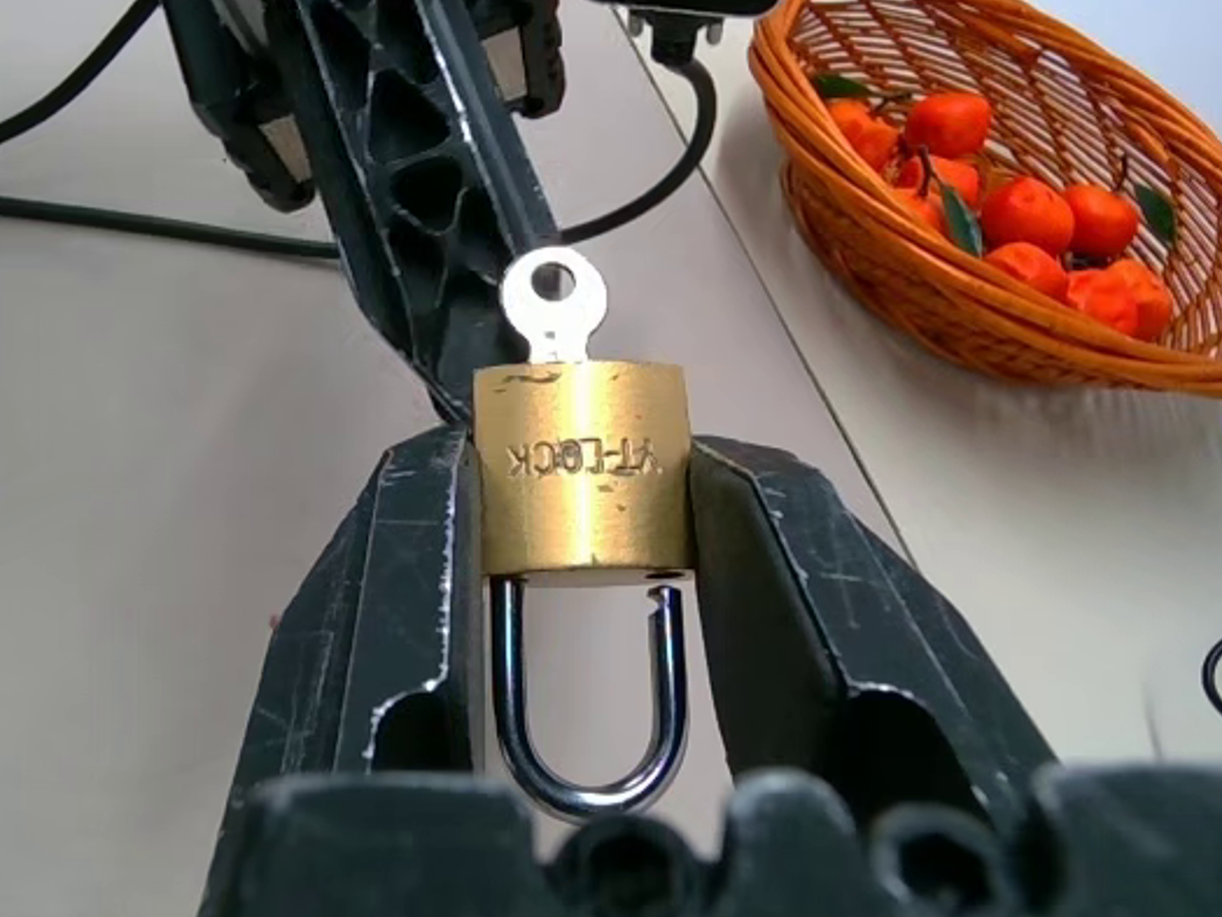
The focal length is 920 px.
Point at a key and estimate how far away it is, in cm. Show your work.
Pixel: (553, 306)
Endpoints: (502, 304), (607, 304)
Apparent span = 607 - 502 = 105 px
Physical span ≈ 1.2 cm
Distance = focal length × physical span / apparent span = 920 × 1.2 / 105 = 10.5 cm
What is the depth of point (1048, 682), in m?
0.32
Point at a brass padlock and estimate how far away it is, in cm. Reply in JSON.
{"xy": [579, 460], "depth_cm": 9.4}
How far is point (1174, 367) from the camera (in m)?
0.33
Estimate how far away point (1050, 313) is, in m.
0.32
